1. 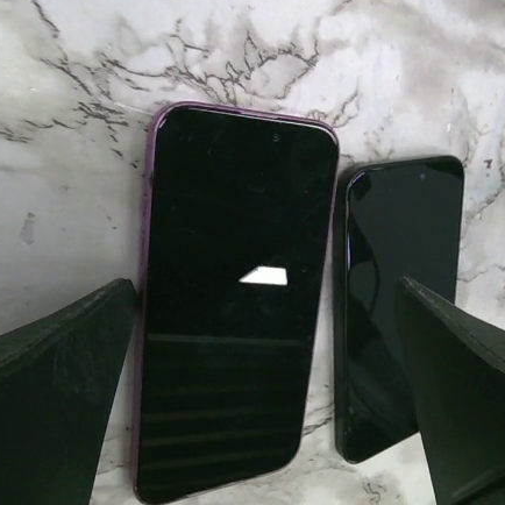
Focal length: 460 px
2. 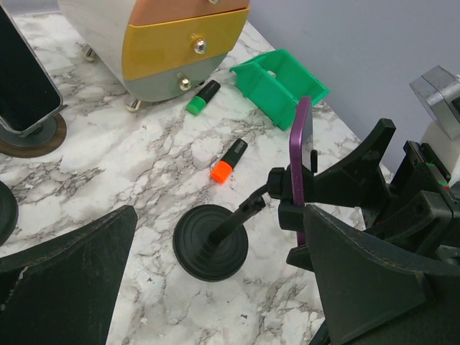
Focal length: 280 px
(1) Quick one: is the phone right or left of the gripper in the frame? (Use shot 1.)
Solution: Right
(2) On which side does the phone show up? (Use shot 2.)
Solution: Right
